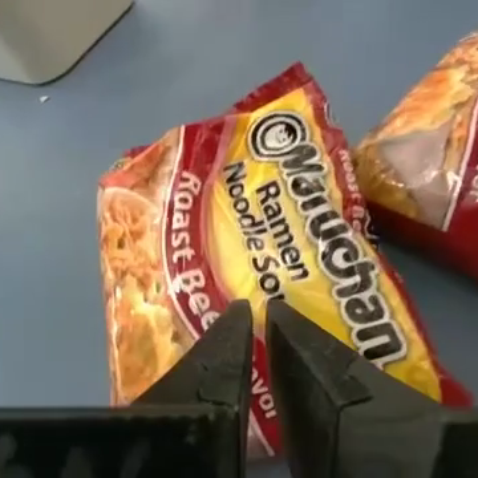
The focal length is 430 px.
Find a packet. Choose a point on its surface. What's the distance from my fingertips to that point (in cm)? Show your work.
Where the fingertips would meet: pixel (258, 318), depth ≈ 11.0 cm
Packet: pixel (225, 199), depth ≈ 14.3 cm
Ahead = object depth − fingertip depth = 14.3 − 11.0 = 3.3 cm
Right of the fingertips ≈ -0.8 cm
Down from the fingertips ≈ -3.3 cm
Distance = √(ahead² + right² + down²) = √(3.3² + (-0.8)² + (-3.3)²) = 4.7 cm
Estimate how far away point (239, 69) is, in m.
0.264
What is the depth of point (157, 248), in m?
0.142
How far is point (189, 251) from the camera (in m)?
0.138
